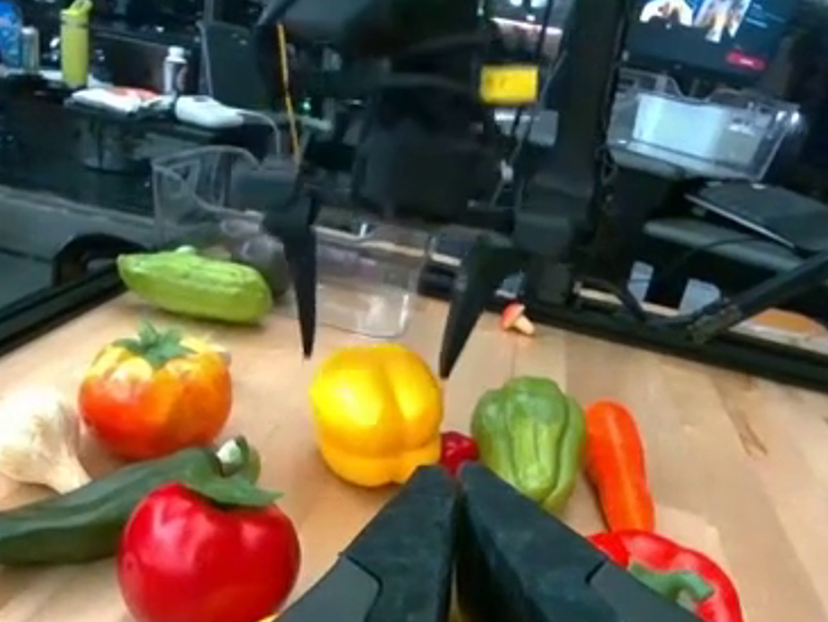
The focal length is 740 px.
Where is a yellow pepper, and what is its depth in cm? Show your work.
Position in the image: (373, 387)
Edge pixels: (376, 346), (376, 484)
Span in pixels = 484 − 346 = 138 px
Real span ≈ 8.1 cm
Depth = focal length × real span ÷ span in pixels = 740 × 8.1 ÷ 138 = 43.4 cm
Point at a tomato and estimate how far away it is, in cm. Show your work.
Position in the image: (157, 380)
Edge pixels: (80, 411), (226, 371)
Span in pixels = √((226 − 80)² + (411 − 371)²) = 151 px
Real span ≈ 8.1 cm
Depth = focal length × real span ÷ span in pixels = 740 × 8.1 ÷ 151 = 39.7 cm
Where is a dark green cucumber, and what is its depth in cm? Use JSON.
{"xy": [55, 532], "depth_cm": 31.6}
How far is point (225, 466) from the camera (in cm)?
38.7
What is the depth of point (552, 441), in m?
0.429
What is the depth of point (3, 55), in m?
2.190
